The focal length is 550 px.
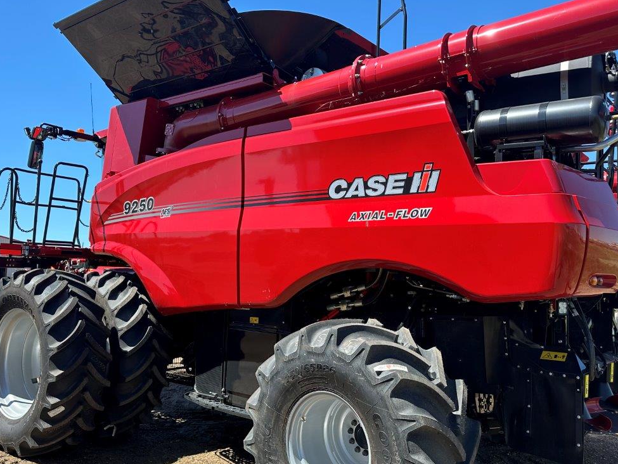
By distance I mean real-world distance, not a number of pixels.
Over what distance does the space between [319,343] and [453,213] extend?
1.00 metres

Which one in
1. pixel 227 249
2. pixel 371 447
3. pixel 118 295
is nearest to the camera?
pixel 371 447

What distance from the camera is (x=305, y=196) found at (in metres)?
3.55

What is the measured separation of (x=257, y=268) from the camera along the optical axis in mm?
3733

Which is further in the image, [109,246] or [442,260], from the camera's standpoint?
[109,246]

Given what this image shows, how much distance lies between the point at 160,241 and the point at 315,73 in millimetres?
1832

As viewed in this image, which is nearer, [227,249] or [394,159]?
[394,159]

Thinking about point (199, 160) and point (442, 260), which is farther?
point (199, 160)

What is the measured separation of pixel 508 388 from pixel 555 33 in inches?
79.8

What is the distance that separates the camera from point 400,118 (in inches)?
127

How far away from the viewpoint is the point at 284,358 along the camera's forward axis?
3.17 m

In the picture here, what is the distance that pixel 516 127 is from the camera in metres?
3.17

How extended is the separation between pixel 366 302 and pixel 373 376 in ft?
3.12

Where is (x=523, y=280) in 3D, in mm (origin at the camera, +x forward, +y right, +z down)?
(2777, 1062, 240)

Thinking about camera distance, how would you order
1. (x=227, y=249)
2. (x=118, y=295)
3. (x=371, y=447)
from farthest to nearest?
(x=118, y=295) → (x=227, y=249) → (x=371, y=447)

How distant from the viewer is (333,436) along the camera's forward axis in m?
3.24

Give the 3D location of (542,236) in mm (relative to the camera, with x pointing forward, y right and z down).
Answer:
(2728, 1135, 23)

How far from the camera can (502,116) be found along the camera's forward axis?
322 centimetres

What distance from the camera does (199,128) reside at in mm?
4577

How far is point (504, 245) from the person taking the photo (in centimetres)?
282

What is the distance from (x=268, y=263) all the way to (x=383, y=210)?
2.96 feet

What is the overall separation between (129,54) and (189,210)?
1.65 m

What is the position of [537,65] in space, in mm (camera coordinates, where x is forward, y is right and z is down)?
(3231, 1320, -961)
